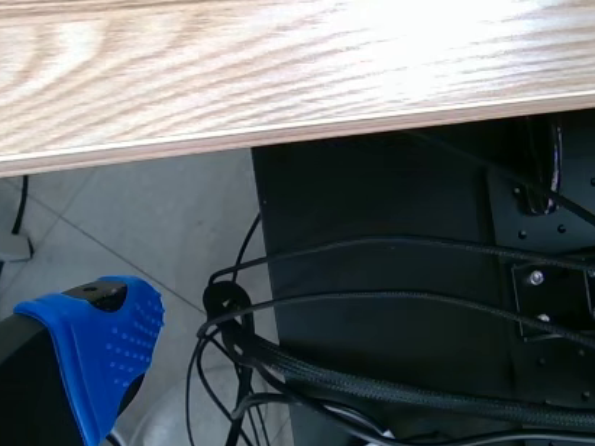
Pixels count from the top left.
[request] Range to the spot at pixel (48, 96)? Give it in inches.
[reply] Around 6.2 inches.
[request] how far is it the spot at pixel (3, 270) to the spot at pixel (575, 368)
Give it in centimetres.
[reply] Close to 81.9 centimetres.
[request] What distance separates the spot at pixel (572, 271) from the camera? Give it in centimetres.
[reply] The depth is 37.4 centimetres.
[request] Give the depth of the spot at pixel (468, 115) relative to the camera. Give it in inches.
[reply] That's 6.7 inches.
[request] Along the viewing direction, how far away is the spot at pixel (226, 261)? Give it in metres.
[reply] Its depth is about 0.906 metres.
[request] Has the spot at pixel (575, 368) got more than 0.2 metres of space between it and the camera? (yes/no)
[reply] yes
